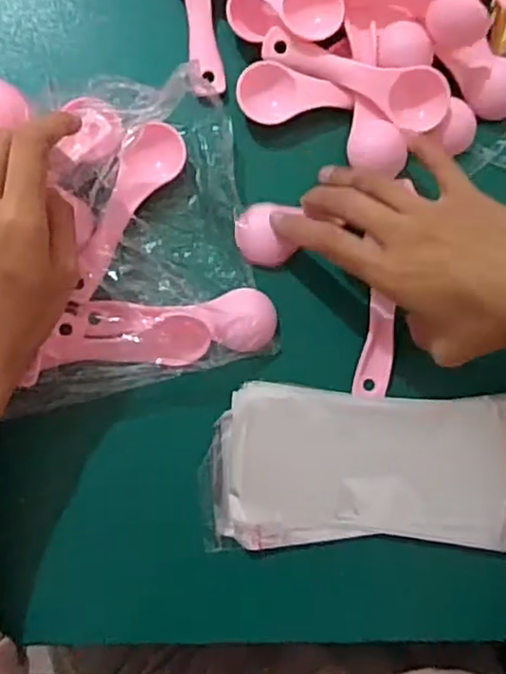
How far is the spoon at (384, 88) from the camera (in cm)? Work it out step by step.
Opposite edges: (262, 57), (449, 106)
Real size parallel to the image plane ~ 11.4 cm
Size in pixels = sqrt((449 - 262)**2 + (106 - 57)**2) = 193 px
Focal length ~ 640 px
Depth = focal length * real size / size in pixels = 640 * 11.4 / 193 = 37.8 cm
